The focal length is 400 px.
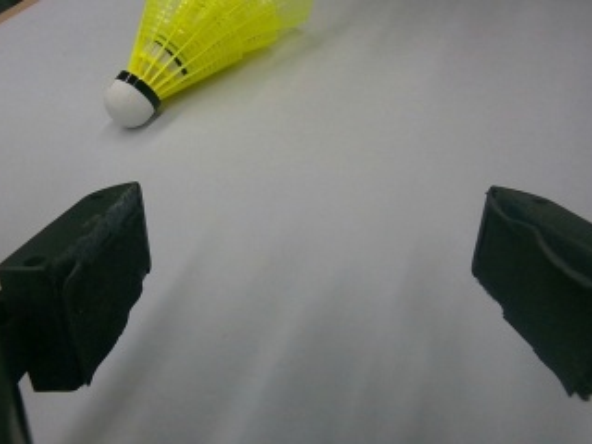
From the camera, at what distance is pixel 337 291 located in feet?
0.475

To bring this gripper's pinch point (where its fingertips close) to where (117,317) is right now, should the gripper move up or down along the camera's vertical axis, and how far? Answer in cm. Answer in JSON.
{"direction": "down", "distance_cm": 2.5}

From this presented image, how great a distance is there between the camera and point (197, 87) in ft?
0.812

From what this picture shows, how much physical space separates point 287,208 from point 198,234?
40 mm

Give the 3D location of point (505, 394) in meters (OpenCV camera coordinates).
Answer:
(0.060, 0.050, 0.116)

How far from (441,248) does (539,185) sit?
0.052 meters

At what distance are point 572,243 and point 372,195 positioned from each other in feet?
0.338

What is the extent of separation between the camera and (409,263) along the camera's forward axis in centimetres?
14.8

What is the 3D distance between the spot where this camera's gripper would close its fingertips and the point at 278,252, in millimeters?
55

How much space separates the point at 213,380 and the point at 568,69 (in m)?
0.225

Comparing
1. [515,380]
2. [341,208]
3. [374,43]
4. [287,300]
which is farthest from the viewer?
[374,43]

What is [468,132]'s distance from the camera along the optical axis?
0.189m

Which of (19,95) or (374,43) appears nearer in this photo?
(374,43)

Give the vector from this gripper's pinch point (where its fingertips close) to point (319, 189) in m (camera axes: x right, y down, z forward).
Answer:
(0.009, -0.010, 0.070)

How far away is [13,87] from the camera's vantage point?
0.284 meters

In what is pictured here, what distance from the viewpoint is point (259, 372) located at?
130mm

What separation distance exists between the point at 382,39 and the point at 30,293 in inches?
9.77

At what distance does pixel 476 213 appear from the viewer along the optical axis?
0.159 meters

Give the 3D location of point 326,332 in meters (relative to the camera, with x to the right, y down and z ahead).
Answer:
(0.010, 0.037, 0.136)

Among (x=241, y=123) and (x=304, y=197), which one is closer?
(x=304, y=197)

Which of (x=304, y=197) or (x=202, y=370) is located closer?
(x=202, y=370)

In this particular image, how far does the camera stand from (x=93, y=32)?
330 millimetres

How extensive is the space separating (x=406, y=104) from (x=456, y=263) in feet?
0.324

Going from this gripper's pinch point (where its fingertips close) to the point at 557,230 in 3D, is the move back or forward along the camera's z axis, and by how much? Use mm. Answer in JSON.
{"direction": "back", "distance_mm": 33}

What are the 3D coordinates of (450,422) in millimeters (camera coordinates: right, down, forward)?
(43, 56, 113)

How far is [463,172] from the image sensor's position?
0.173m

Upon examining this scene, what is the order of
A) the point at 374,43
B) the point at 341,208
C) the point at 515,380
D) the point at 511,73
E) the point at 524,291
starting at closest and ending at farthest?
the point at 524,291 < the point at 515,380 < the point at 341,208 < the point at 511,73 < the point at 374,43
